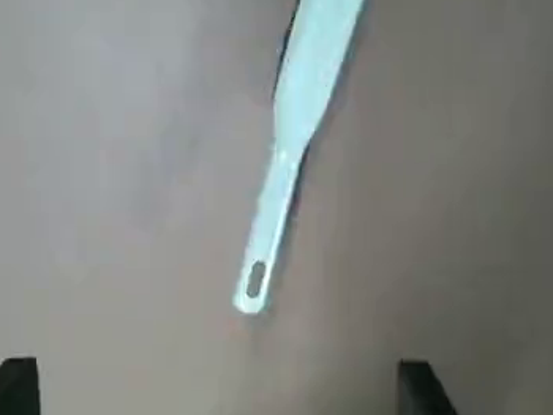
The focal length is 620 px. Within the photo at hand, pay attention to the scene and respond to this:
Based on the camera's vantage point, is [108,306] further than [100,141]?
Yes

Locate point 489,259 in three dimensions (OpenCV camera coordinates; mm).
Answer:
(181, 44, 533)

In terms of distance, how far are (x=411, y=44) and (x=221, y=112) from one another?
0.495ft

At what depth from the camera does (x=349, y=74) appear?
0.459 metres

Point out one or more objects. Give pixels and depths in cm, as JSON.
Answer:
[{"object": "brush", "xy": [297, 100], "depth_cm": 42.3}]

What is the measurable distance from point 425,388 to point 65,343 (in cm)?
49.9

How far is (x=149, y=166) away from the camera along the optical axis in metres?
0.489

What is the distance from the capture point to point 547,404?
60.7cm

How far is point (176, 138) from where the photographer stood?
0.478m

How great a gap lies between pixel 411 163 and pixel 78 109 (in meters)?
0.265

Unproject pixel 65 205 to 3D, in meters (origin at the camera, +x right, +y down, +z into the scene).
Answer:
(-0.175, -0.002, 0.502)

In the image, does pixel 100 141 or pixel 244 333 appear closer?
pixel 100 141

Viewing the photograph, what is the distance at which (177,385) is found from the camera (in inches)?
23.21

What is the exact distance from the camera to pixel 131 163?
1.597 feet

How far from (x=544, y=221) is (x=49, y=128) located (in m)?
0.409

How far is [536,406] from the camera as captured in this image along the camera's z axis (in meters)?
0.608

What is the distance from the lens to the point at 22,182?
492 mm

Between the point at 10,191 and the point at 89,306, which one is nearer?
the point at 10,191
